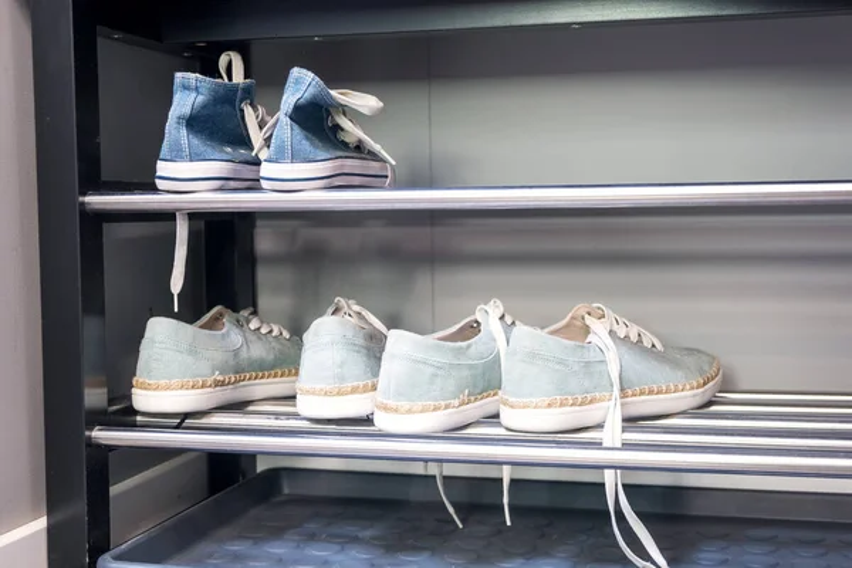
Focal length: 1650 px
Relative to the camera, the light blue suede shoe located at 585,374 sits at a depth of 1.75m.
